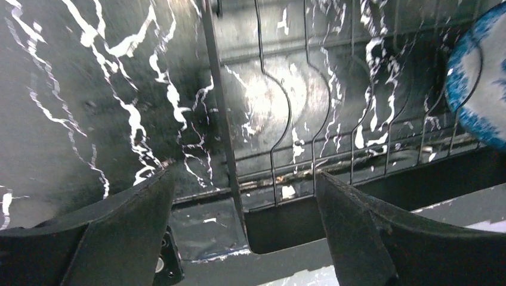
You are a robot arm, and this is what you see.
<question>left or right for the blue-white patterned bowl seen at column 482, row 112</question>
<answer>right</answer>
<question>Robot self-check: advance 7 in in gripper direction; still short of the blue-white patterned bowl seen at column 482, row 112? True or false?</question>
<answer>false</answer>
